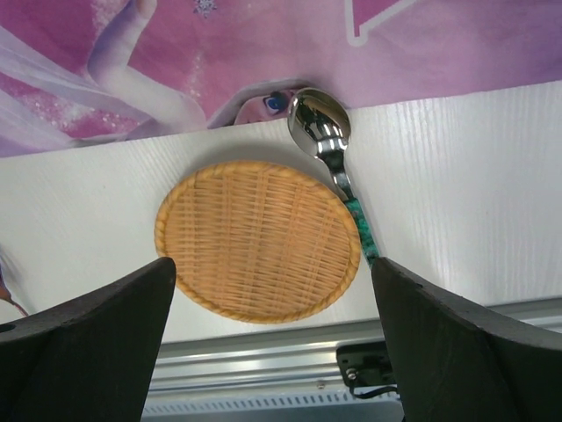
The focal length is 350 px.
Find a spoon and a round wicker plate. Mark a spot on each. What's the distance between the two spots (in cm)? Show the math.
Spoon: pixel (320, 127), depth ~ 23.0 cm
Round wicker plate: pixel (259, 238), depth ~ 30.5 cm
Offset across the image ~ 9.1 cm
Depth offset = 30.5 - 23.0 = 7.5 cm
Distance = sqrt(offset across the image**2 + depth offset**2) = sqrt(9.1**2 + 7.5**2) = 11.8 cm
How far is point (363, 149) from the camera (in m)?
0.258
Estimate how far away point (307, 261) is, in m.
0.311
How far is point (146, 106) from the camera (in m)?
0.250
